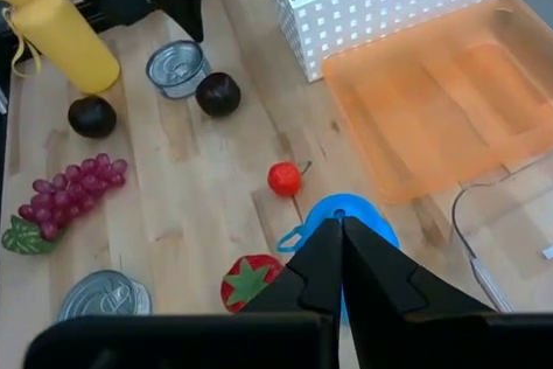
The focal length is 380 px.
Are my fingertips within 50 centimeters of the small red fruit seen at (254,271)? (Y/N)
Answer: Y
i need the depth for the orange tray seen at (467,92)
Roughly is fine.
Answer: Judging by eye, the orange tray is 47 centimeters from the camera.
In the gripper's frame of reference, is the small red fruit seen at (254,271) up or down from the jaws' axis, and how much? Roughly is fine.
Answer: The up/down offset of the small red fruit seen at (254,271) from the tool axis, in the gripper's frame, is 15 centimeters down.
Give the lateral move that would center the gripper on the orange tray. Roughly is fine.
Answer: The lateral offset of the orange tray from the gripper fingertips is 18 centimeters to the right.
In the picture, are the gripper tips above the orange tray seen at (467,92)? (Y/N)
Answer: N.
